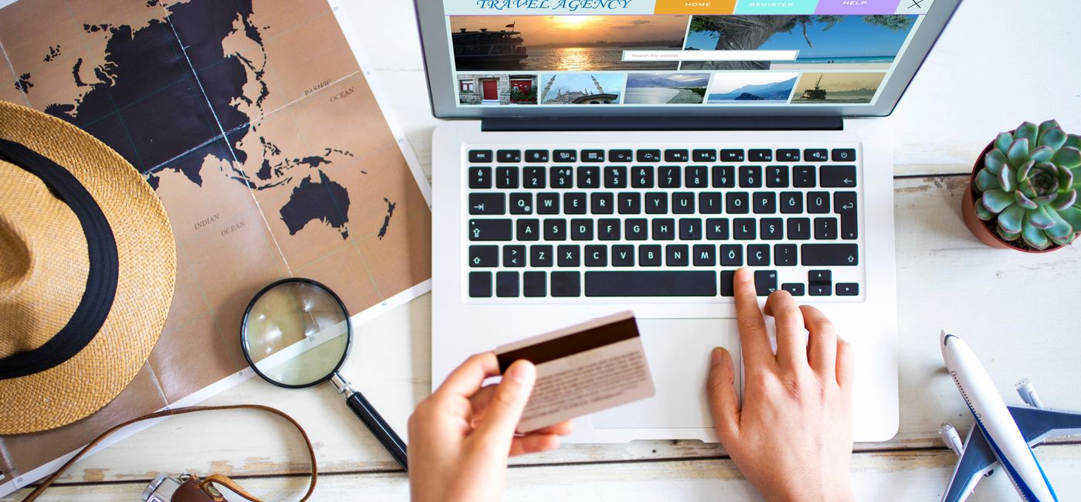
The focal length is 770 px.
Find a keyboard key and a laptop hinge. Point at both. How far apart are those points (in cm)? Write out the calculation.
Keyboard key: pixel (651, 283), depth ≈ 53.9 cm
Laptop hinge: pixel (662, 123), depth ≈ 55.4 cm
Offset across the image ≈ 11.4 cm
Depth offset = 55.4 − 53.9 = 1.5 cm
Distance = √(offset across the image² + depth offset²) = √(11.4² + 1.5²) = 11.5 cm
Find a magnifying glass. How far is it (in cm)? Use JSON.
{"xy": [307, 347], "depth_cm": 56.4}
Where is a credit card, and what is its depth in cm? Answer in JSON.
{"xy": [581, 369], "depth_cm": 42.6}
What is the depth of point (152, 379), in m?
0.561
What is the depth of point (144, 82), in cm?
57.6
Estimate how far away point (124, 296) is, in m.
0.535
